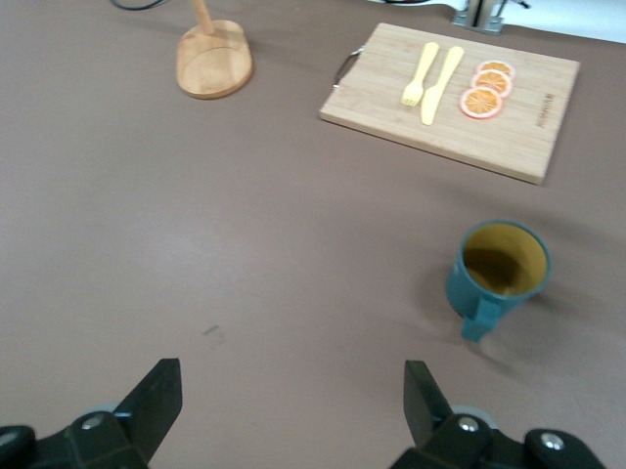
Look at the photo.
- Depth check: which is nearer the camera, the point at (x=487, y=48) or the point at (x=217, y=388)?
- the point at (x=217, y=388)
- Which is the more distant of the point at (x=222, y=18) and the point at (x=35, y=382)?
- the point at (x=222, y=18)
- From this vantage point, how far off is the point at (x=278, y=422)?
- 403 mm
- Range to the point at (x=556, y=228)?
- 470 mm
- What depth would a depth sensor at the camera report for the point at (x=200, y=377)?
- 435 mm
- How far do you reckon the point at (x=278, y=422) is from the point at (x=200, y=377)?
- 105 mm
